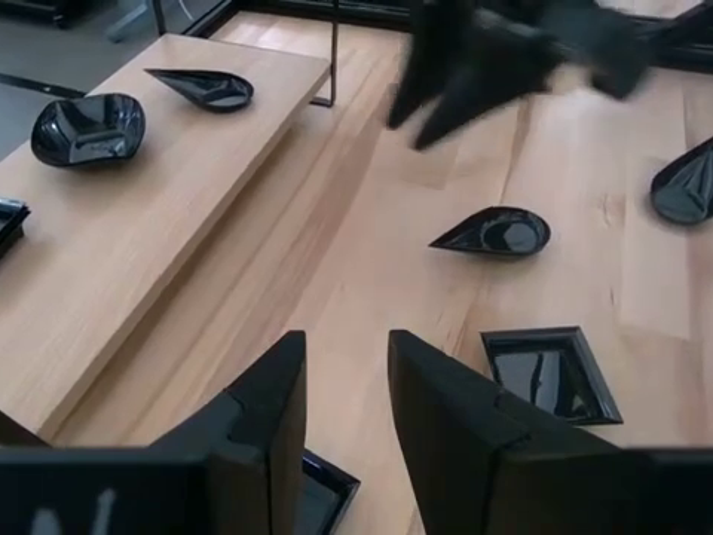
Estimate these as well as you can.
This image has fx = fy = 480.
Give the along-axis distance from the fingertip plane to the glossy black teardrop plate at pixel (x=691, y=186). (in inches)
It's 10.9 inches.
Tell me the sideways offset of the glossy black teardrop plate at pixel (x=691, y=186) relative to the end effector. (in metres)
0.289 metres right, more or less.
